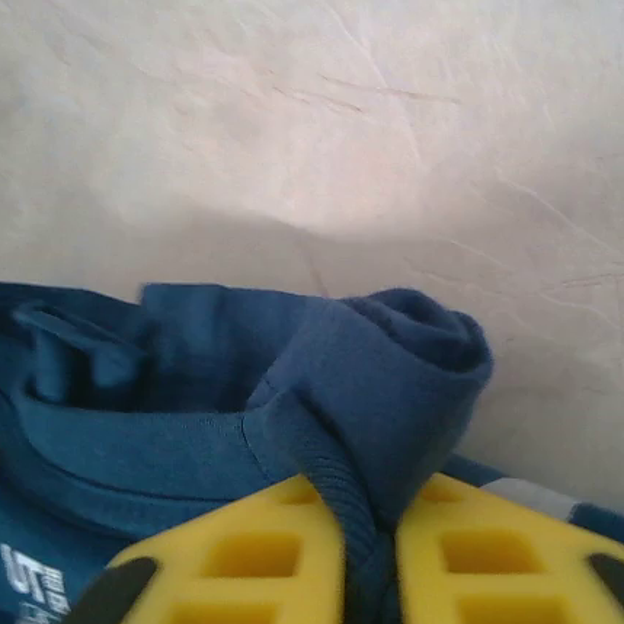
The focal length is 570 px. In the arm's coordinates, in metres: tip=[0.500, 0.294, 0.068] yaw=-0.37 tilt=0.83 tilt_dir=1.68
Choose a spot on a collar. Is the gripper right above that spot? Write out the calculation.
Collar: at (121, 440)
Where the gripper would land: (461, 475)
Error right in the picture ≈ -0.062 m
Error up in the picture ≈ 0.008 m
Picture right, in the arm's axes = (cos(yaw), sin(yaw)) = (cos(-0.37), sin(-0.37)) = (0.932, -0.362)
Picture up, in the arm's axes = (-sin(yaw), cos(yaw)) = (0.362, 0.932)
Move = error right · picture right + error up · picture up = -0.062 · (0.932, -0.362) + 0.008 · (0.362, 0.932) = (-0.055, 0.030) m
Goal = tip + move = (0.500, 0.294) + (-0.055, 0.030) = (0.445, 0.324) m
Length of the move = √((-0.055)² + 0.030²) = 0.063 m
Lined up (within 0.02 m)? 0.063 ≥ 0.02, so no
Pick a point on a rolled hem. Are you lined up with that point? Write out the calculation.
Rolled hem: at (397, 367)
Where the gripper would land: (461, 475)
Error right in the picture ≈ 0.013 m (measured in the arm's xy plane; from this camera angle, the point appears left of the landing spot)
Error up in the picture ≈ 0.018 m
Picture right, in the arm's axes = (cos(yaw), sin(yaw)) = (cos(-0.37), sin(-0.37)) = (0.932, -0.362)
Picture up, in the arm's axes = (-sin(yaw), cos(yaw)) = (0.362, 0.932)
Move = error right · picture right + error up · picture up = 0.013 · (0.932, -0.362) + 0.018 · (0.362, 0.932) = (0.019, 0.012) m
Goal = tip + move = (0.500, 0.294) + (0.019, 0.012) = (0.519, 0.306) m
Length of the move = √(0.019² + 0.012²) = 0.022 m
Lined up (within 0.02 m)? 0.022 ≥ 0.02, so no
